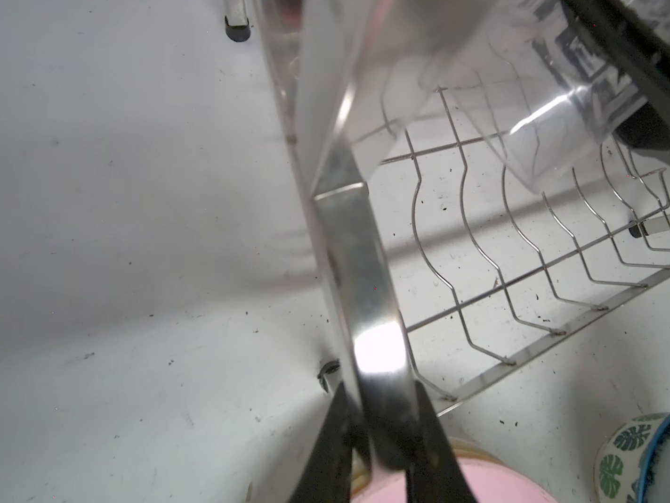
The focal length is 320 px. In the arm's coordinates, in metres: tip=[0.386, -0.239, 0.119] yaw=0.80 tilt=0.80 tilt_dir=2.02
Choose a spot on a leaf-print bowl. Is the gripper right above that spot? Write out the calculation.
Leaf-print bowl: pixel (626, 450)
Going straight down, the gripper lands at: (316, 353)
Error right in the picture ≈ 0.191 m
Error up in the picture ≈ -0.059 m
Picture right, in the arm's axes = (cos(yaw), sin(yaw)) = (cos(0.80), sin(0.80)) = (0.697, 0.717)
Picture up, in the arm's axes = (-sin(yaw), cos(yaw)) = (-0.717, 0.697)
Move = error right × picture right + error up × picture up = 0.191 × (0.697, 0.717) + (-0.059) × (-0.717, 0.697) = (0.175, 0.096) m
Goal = tip + move = (0.386, -0.239) + (0.175, 0.096) = (0.561, -0.143) m
Length of the move = √(0.175² + 0.096²) = 0.200 m
Lined up (within 0.02 m)? 0.200 ≥ 0.02, so no
